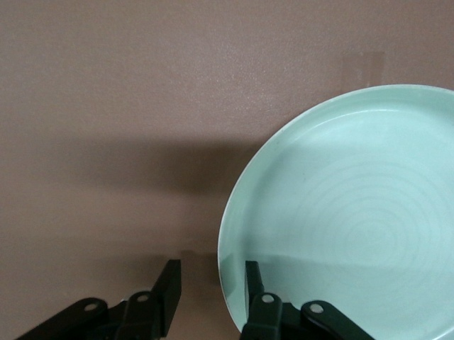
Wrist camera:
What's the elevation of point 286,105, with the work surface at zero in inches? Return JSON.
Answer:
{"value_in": 0.0}
